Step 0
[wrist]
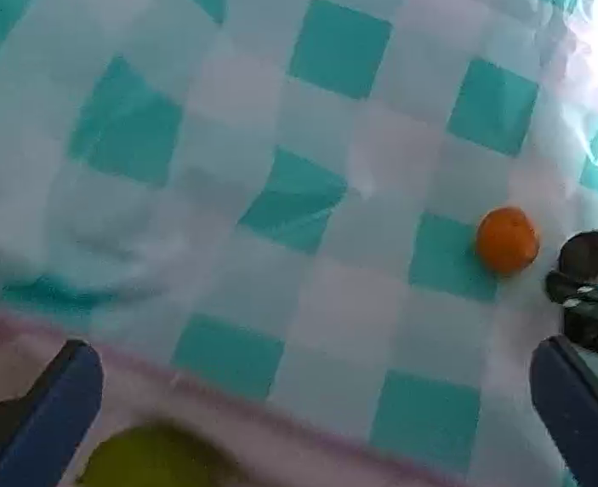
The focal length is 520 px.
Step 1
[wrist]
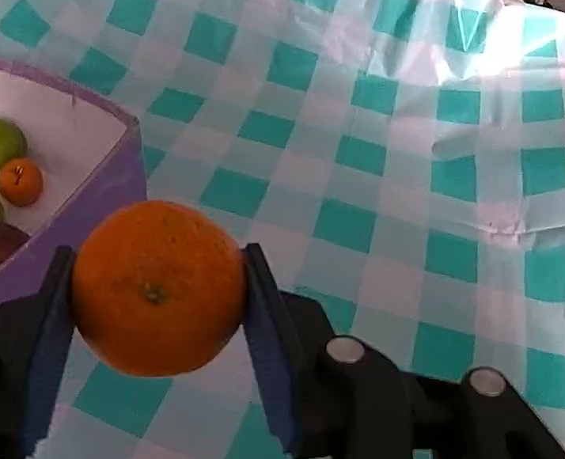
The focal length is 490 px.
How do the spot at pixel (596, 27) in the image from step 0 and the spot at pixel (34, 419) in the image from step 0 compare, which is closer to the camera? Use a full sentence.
Of the spot at pixel (34, 419) in the image from step 0 and the spot at pixel (596, 27) in the image from step 0, the one nearer the lens is the spot at pixel (34, 419) in the image from step 0.
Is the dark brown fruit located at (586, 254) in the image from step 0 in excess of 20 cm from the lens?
yes
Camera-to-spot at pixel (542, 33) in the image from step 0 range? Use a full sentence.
The distance from the camera to the spot at pixel (542, 33) in the image from step 0 is 30.4 cm.
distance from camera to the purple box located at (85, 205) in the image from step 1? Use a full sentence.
Relative to the camera, the purple box located at (85, 205) in the image from step 1 sits at a depth of 30.2 cm.
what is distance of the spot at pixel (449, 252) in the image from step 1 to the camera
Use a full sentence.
The distance between the camera and the spot at pixel (449, 252) in the image from step 1 comes out to 46.7 cm.
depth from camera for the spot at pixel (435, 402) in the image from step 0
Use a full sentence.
The spot at pixel (435, 402) in the image from step 0 is at a depth of 27.1 cm.
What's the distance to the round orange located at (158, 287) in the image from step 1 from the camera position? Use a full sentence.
In camera coordinates, the round orange located at (158, 287) in the image from step 1 has a depth of 9.8 cm.
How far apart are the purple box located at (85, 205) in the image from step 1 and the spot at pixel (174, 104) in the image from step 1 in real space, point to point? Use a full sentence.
The distance separating the purple box located at (85, 205) in the image from step 1 and the spot at pixel (174, 104) in the image from step 1 is roughly 28.9 cm.
